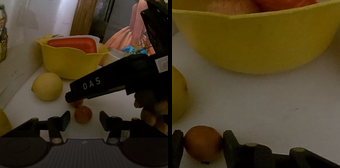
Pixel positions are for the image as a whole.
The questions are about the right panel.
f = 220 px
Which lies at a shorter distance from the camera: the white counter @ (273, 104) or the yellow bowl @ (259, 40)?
The closer one is the yellow bowl.

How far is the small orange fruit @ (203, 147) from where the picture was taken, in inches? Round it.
About 6 in.

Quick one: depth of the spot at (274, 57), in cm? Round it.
It's 17 cm away.

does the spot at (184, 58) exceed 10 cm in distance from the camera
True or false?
true

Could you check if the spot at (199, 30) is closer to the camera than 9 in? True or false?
true

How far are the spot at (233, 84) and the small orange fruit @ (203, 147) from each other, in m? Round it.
~0.08 m

